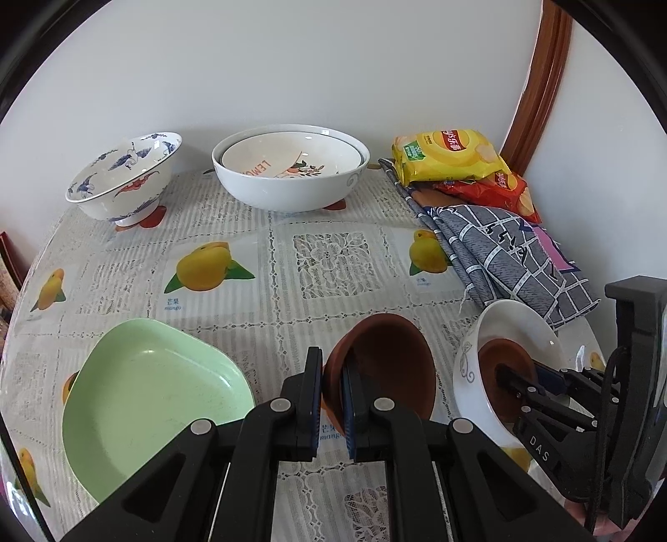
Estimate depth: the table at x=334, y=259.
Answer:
0.260 meters or so.
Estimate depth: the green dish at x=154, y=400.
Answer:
0.141 meters or so.
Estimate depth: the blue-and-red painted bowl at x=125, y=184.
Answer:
0.190 meters or so.
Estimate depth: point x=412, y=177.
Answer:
0.340 meters or so.
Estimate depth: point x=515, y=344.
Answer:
0.176 meters or so.
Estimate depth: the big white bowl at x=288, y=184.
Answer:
0.228 meters or so.
